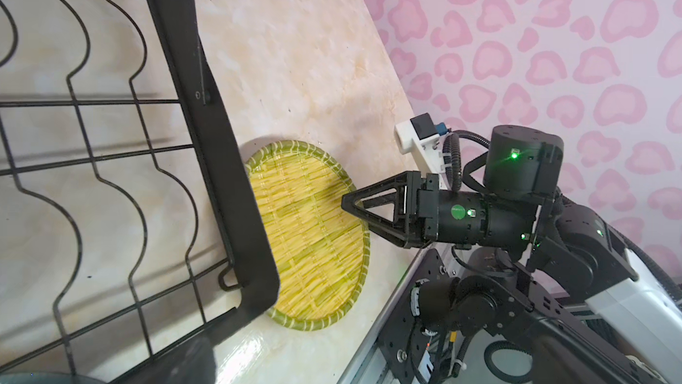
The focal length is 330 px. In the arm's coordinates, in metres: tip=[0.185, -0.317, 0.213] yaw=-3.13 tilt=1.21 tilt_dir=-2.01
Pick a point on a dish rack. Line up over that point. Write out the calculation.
Dish rack: pixel (94, 253)
Where the gripper would land: (121, 372)
Offset right in the image ≈ -0.036 m
Offset up in the image ≈ 0.062 m
Image right, in the arm's axes = (cos(yaw), sin(yaw)) = (cos(-3.13), sin(-3.13)) = (-1.000, -0.012)
Image up, in the arm's axes = (-sin(yaw), cos(yaw)) = (0.012, -1.000)
Move = offset right × image right + offset up × image up = -0.036 × (-1.000, -0.012) + 0.062 × (0.012, -1.000) = (0.037, -0.062) m
New position = tip + move = (0.185, -0.317) + (0.037, -0.062) = (0.222, -0.379) m
Distance to move = √(0.037² + (-0.062)²) = 0.072 m
Lined up before moving (within 0.02 m)? 0.072 ≥ 0.02, so no
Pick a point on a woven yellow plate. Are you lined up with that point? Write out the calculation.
Woven yellow plate: pixel (319, 239)
Where the gripper would land: (121, 372)
Offset right in the image ≈ 0.149 m
Offset up in the image ≈ 0.118 m
Image right, in the arm's axes = (cos(yaw), sin(yaw)) = (cos(-3.13), sin(-3.13)) = (-1.000, -0.012)
Image up, in the arm's axes = (-sin(yaw), cos(yaw)) = (0.012, -1.000)
Move = offset right × image right + offset up × image up = 0.149 × (-1.000, -0.012) + 0.118 × (0.012, -1.000) = (-0.148, -0.120) m
New position = tip + move = (0.185, -0.317) + (-0.148, -0.120) = (0.037, -0.437) m
Distance to move = √((-0.148)² + (-0.120)²) = 0.191 m
Lined up (within 0.02 m)? 0.191 ≥ 0.02, so no
